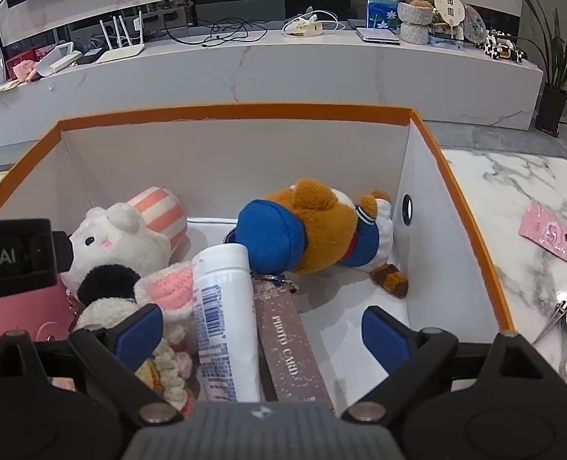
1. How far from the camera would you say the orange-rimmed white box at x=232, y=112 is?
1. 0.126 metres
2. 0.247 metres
2.
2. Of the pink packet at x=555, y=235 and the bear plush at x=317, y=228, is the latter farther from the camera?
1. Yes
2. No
2.
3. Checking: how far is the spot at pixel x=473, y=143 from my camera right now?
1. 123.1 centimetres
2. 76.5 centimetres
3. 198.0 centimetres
1.
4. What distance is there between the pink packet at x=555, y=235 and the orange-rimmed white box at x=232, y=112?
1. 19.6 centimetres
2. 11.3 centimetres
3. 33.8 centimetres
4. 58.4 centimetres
3.
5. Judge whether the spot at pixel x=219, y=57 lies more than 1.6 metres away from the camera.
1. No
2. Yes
1.
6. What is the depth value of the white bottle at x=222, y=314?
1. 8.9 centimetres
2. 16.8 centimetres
2.
